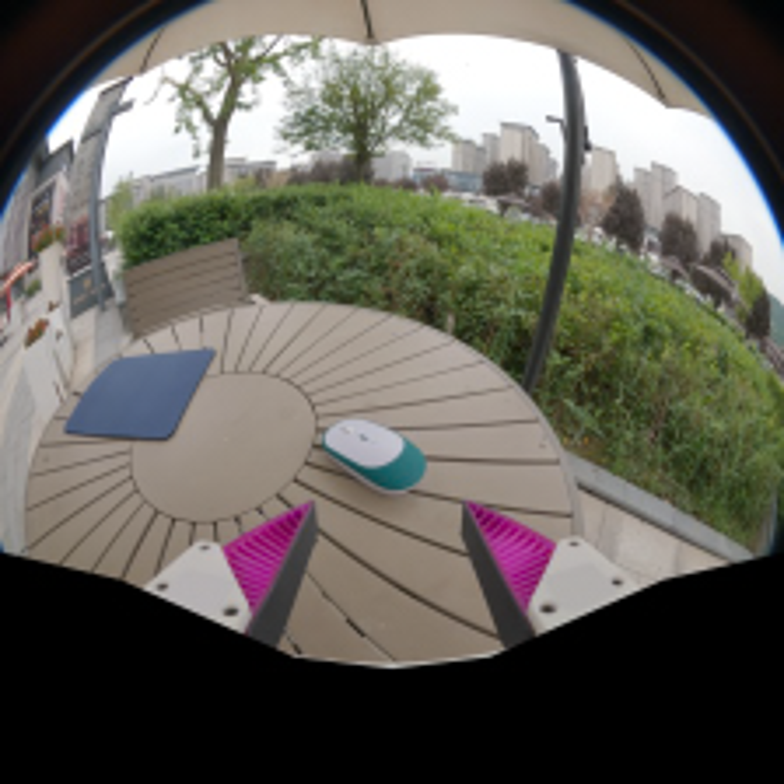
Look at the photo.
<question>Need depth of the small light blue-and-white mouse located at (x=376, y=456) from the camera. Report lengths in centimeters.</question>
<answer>26.2</answer>
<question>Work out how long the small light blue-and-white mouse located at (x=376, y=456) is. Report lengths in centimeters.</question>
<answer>10.3</answer>
